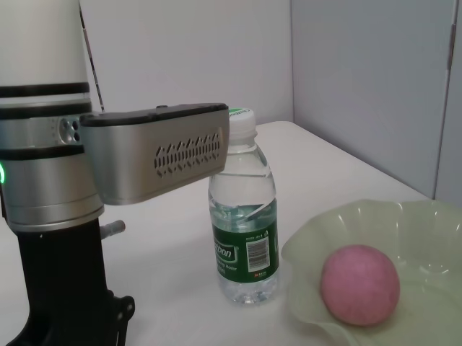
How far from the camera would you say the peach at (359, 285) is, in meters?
0.352 meters.
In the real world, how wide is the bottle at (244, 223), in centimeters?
6.0 centimeters.
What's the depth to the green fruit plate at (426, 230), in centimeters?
43.4 centimeters.
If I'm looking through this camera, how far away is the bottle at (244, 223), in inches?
14.7 inches.
